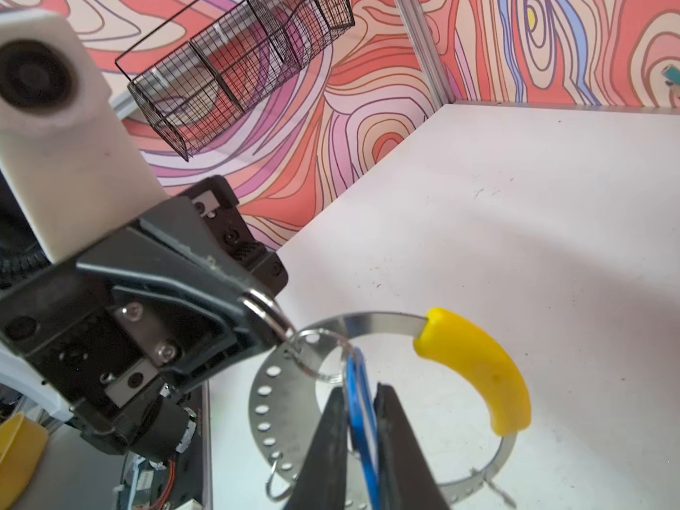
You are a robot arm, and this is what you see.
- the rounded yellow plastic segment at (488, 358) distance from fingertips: 0.05 metres
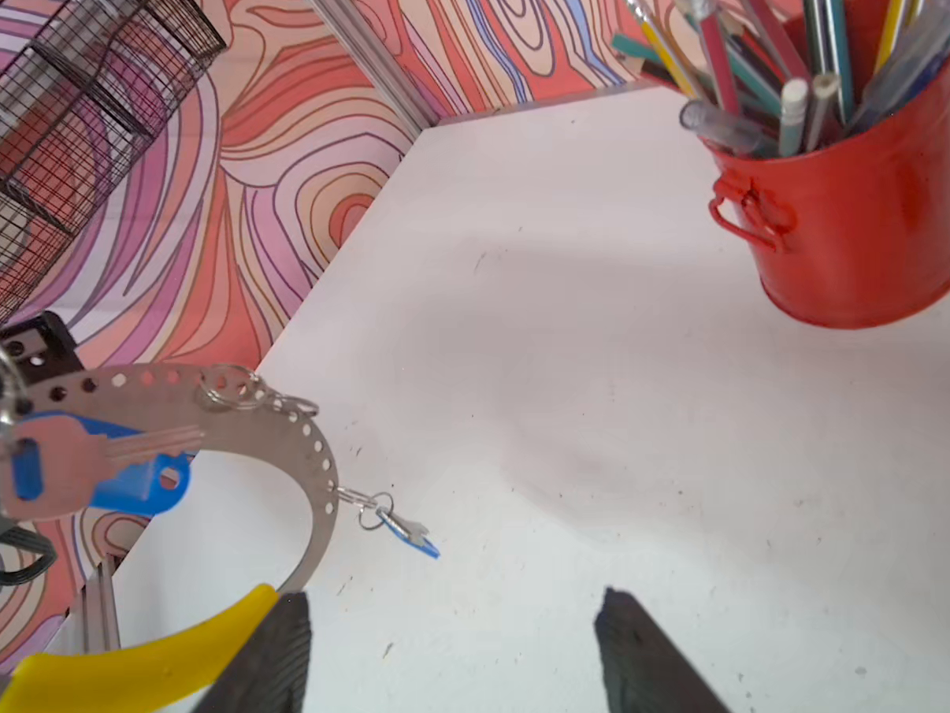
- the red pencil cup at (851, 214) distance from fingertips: 0.23 metres
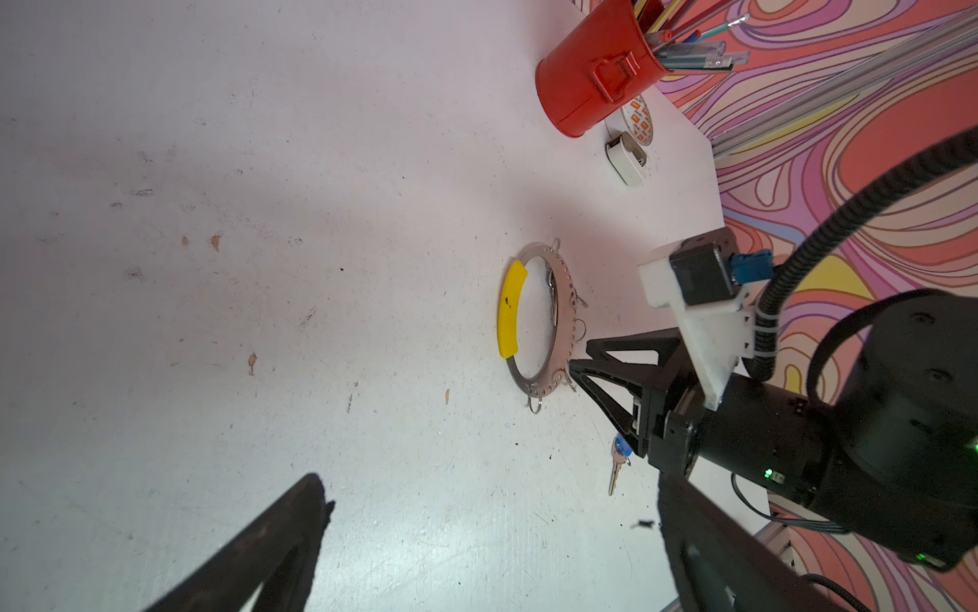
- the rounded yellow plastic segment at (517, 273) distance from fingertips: 0.23 metres
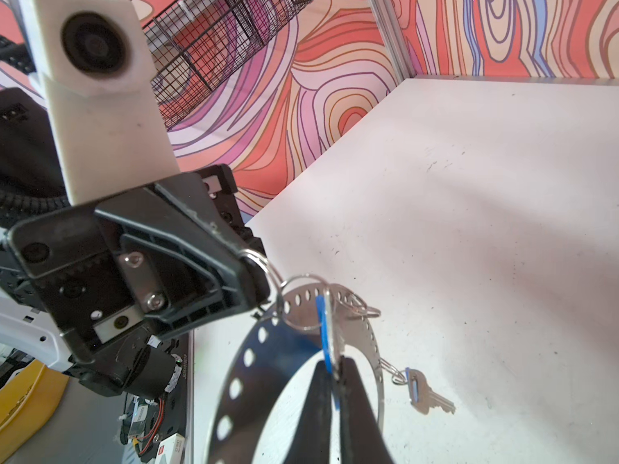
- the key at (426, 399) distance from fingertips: 0.21 metres
